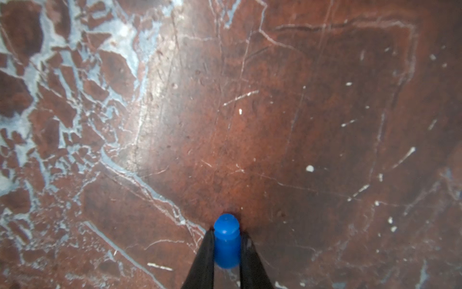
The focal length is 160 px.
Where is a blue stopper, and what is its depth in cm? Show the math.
Pixel: (227, 232)
Endpoints: (215, 241), (240, 240)
Apparent size = sqrt((240 - 215)^2 + (241 - 240)^2) = 25 px
True size ≈ 1.4 cm
Depth = focal length * true size / apparent size = 160 * 1.4 / 25 = 9.0 cm
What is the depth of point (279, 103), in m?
0.083
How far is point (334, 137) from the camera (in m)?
0.087
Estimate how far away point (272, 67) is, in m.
0.080
